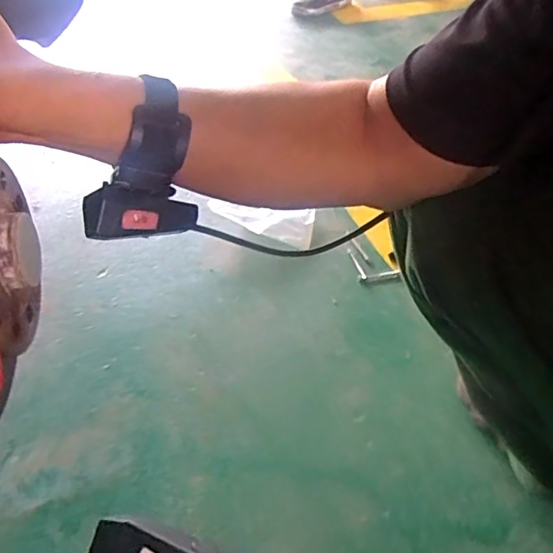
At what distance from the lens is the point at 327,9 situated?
1.647 meters

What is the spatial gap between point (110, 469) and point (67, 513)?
6.0 centimetres

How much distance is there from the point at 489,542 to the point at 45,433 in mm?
483

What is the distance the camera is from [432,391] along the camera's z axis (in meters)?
0.685

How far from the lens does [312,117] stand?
1.090ft

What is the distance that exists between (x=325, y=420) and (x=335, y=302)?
0.187m

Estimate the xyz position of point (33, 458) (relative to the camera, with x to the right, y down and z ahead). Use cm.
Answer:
(-27.8, 20.7, 59.8)

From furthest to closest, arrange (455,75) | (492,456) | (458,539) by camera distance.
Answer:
(492,456) → (458,539) → (455,75)

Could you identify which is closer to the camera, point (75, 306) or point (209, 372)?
point (209, 372)

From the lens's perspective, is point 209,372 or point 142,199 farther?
point 209,372

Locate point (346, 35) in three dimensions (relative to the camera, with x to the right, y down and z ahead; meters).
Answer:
(0.205, -0.700, 1.492)

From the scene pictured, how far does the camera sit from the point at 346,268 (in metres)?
0.835

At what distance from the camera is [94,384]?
672mm

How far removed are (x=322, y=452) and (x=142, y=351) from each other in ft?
0.866

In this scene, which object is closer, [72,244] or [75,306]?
[75,306]

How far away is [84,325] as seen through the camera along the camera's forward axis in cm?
73.7

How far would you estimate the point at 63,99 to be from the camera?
269mm

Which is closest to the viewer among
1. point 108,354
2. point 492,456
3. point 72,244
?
point 492,456

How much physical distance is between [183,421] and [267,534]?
0.151 metres

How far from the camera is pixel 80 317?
2.440 feet

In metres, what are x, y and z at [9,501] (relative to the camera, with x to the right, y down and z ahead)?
(-0.289, 0.242, 0.568)

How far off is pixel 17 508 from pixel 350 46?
4.465ft

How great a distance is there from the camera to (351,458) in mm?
618
